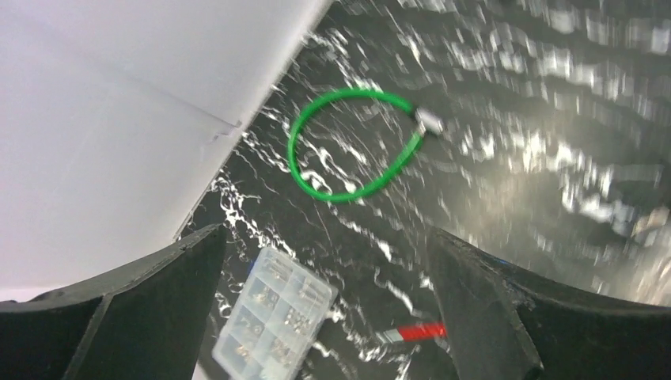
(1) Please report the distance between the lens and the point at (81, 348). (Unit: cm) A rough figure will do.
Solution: 6
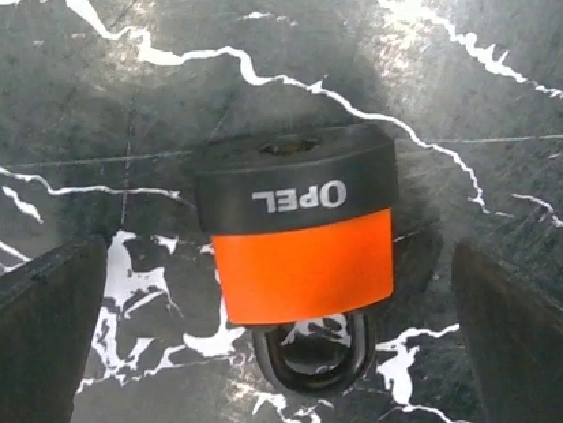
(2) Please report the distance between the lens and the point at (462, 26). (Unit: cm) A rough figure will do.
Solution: 14
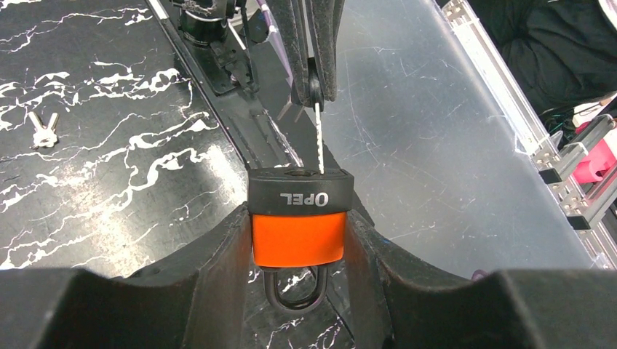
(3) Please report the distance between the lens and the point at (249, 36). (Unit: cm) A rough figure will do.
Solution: 47
